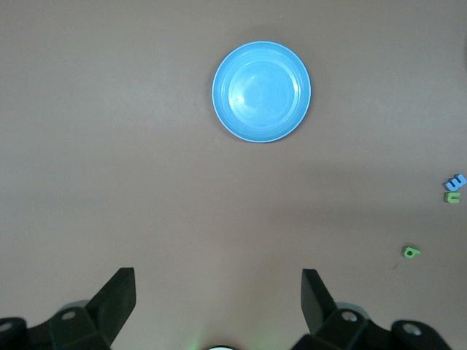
### How wide is the blue plate seen at <261, 85> from the gripper's point of view?
[A] 7.2 cm [B] 10.2 cm [C] 20.0 cm [D] 14.2 cm
C

### What's the depth of the blue plate seen at <261, 85> in this frame?
[A] 59.0 cm [B] 35.5 cm [C] 21.4 cm
A

